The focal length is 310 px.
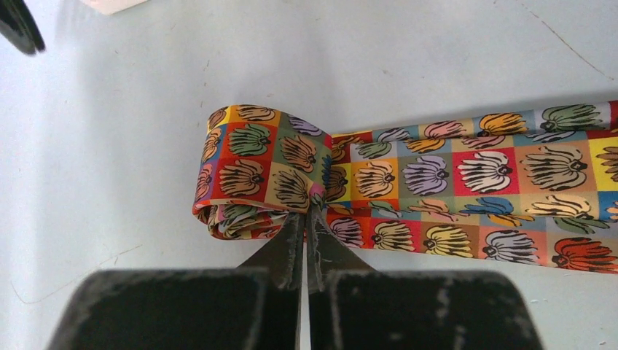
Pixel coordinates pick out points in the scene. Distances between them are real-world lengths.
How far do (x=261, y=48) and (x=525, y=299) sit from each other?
0.648 feet

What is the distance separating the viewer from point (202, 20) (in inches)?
9.48

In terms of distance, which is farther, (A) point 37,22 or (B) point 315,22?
(A) point 37,22

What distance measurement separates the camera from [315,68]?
18.7 centimetres

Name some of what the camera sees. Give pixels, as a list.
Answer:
- tie [438, 182]

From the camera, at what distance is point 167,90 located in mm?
241

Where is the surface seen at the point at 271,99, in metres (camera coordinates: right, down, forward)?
(-0.025, -0.048, 0.196)

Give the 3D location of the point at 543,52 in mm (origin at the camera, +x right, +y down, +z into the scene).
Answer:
(103, -54, 137)

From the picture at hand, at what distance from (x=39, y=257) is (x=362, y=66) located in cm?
30.8

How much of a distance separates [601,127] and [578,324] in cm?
7.1

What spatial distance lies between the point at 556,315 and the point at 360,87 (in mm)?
132

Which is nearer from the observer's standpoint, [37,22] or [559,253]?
[559,253]

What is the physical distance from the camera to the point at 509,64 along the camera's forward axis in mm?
142

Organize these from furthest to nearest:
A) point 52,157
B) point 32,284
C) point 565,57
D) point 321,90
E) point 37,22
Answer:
1. point 37,22
2. point 52,157
3. point 32,284
4. point 321,90
5. point 565,57

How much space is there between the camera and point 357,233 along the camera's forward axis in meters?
0.147

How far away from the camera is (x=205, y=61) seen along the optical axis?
0.230 m

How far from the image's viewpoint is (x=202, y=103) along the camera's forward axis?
0.221m

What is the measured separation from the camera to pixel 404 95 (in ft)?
0.525
